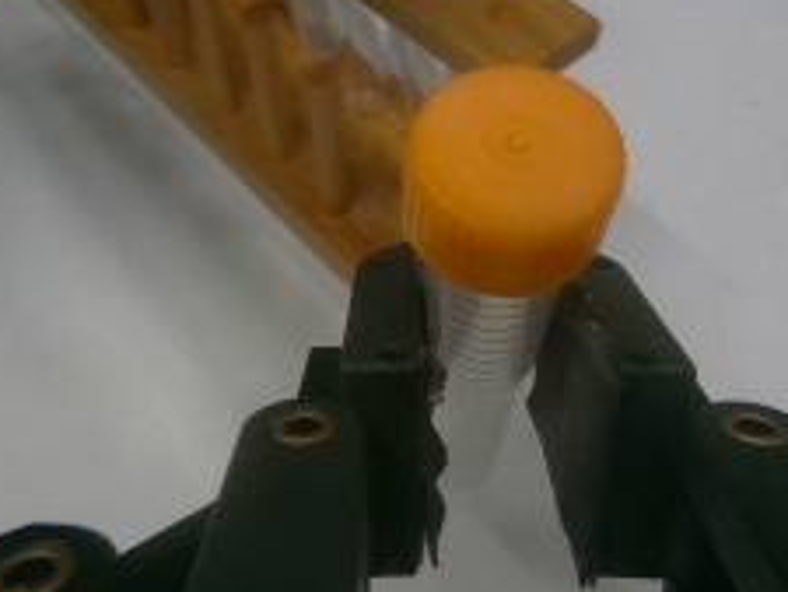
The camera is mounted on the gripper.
The breadth of the orange cap is about 17 mm.
Judging by eye, the orange cap is 57 mm from the camera.
